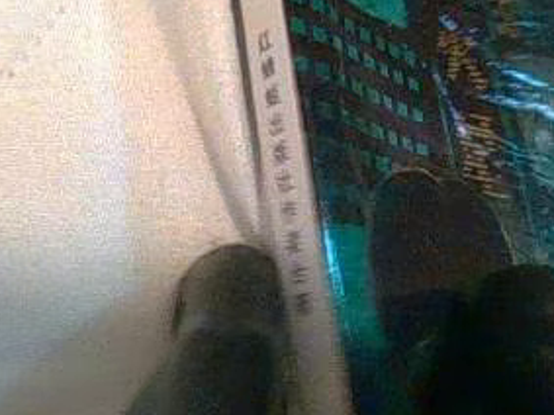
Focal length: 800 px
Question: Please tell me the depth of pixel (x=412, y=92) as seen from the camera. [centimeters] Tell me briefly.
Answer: Estimated at 10.7 centimeters.

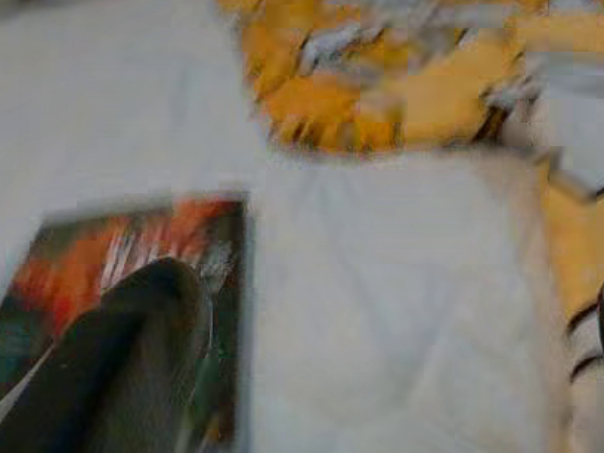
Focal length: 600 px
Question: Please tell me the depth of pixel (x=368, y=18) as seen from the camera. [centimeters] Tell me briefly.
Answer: Estimated at 77.5 centimeters.

